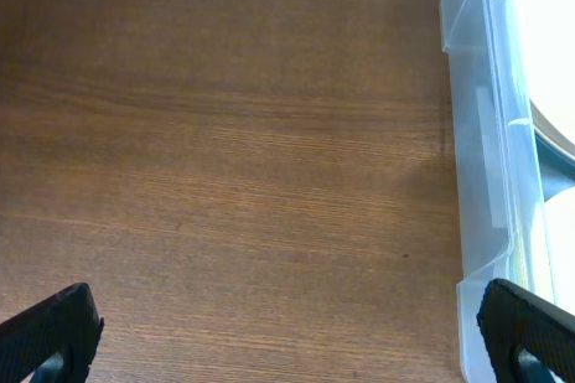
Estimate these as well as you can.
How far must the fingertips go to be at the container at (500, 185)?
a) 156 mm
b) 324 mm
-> a) 156 mm
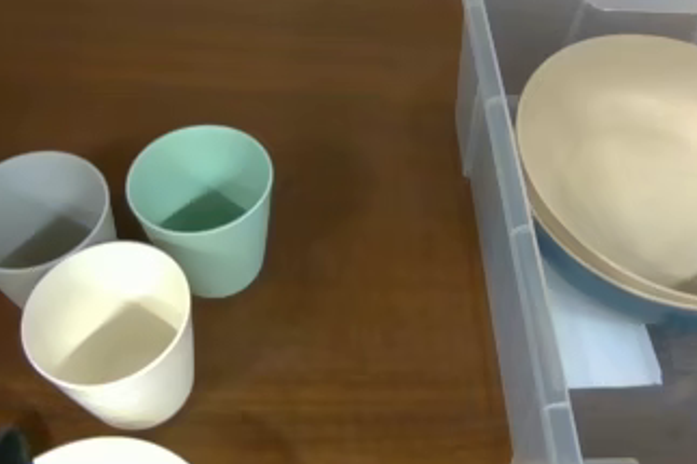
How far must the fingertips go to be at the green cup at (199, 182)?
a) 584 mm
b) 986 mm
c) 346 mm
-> c) 346 mm
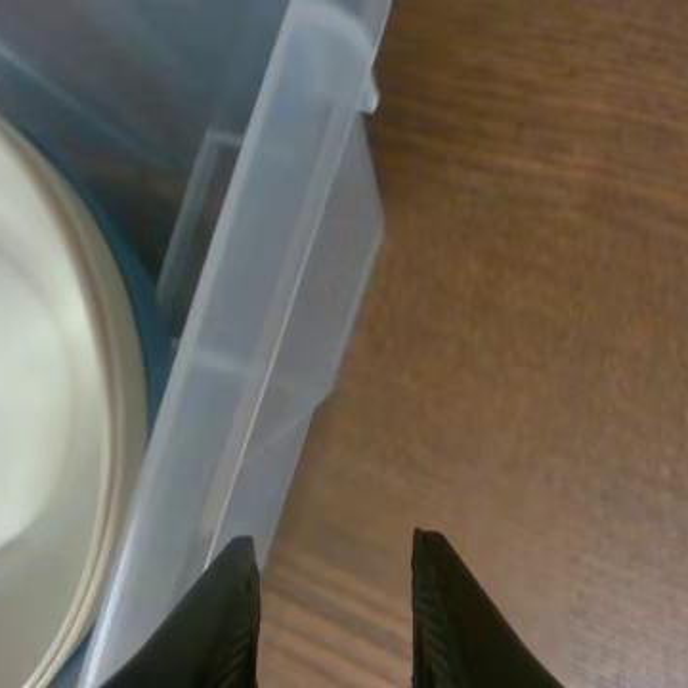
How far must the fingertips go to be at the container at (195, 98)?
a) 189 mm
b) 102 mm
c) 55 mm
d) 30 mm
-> a) 189 mm
